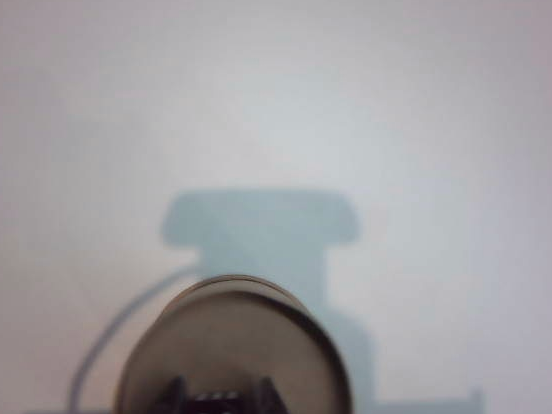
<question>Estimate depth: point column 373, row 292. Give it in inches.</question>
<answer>roughly 8.1in</answer>
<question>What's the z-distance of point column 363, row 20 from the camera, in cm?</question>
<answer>roughly 23.7cm</answer>
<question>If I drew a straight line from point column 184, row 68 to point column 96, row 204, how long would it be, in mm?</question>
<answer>roughly 78mm</answer>
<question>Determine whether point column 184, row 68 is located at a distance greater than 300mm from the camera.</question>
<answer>no</answer>
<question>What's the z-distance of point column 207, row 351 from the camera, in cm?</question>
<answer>roughly 10.6cm</answer>
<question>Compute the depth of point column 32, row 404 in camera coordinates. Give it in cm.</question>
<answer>roughly 18.1cm</answer>
